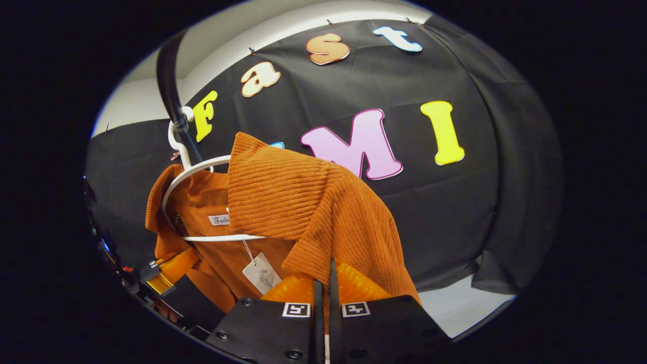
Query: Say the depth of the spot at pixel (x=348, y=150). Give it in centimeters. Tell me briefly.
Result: 57.6 cm.
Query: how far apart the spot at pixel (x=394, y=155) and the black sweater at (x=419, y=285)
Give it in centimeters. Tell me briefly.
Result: I can't spot any black sweater.
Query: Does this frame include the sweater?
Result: Yes.
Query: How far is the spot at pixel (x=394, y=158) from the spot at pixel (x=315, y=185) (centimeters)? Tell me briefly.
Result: 51.9 cm or so.
